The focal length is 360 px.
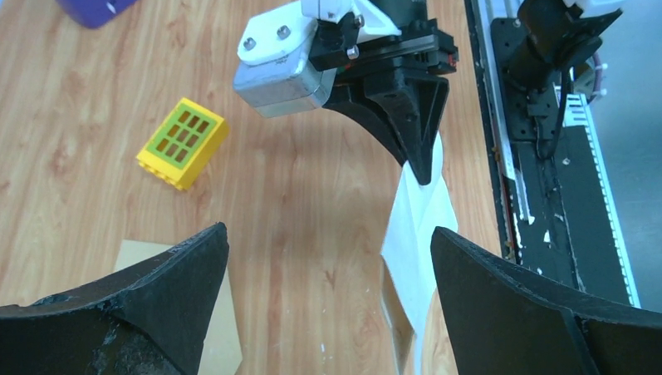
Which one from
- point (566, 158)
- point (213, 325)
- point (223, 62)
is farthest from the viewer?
point (223, 62)

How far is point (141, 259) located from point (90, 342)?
401 mm

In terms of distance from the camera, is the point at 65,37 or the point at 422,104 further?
the point at 65,37

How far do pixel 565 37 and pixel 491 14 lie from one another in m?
0.197

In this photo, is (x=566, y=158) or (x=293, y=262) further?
(x=566, y=158)

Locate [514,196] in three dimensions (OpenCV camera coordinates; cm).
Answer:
(23.1, 1.2, 44.8)

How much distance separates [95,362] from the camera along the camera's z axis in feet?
0.215

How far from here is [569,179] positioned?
0.453 meters

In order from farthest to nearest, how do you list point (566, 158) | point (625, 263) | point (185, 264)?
point (566, 158)
point (625, 263)
point (185, 264)

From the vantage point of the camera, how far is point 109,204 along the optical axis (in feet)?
1.446

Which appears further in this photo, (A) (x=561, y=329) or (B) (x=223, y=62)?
(B) (x=223, y=62)

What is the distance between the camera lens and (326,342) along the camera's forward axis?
391 millimetres

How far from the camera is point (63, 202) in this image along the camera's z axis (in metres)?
0.441

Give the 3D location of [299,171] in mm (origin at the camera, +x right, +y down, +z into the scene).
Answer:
(-40, -20, 457)

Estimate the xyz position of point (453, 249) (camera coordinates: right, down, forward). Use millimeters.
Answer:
(42, 21, 122)

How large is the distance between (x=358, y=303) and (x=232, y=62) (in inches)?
14.49

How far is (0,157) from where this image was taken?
46.1 centimetres

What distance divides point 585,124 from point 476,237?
0.228 metres

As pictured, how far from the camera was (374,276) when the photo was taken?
41.5cm

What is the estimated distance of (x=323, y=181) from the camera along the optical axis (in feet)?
1.485

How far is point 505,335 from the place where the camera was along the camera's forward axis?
0.279 ft

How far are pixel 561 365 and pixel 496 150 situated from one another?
452mm

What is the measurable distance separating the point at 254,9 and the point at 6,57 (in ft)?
1.181
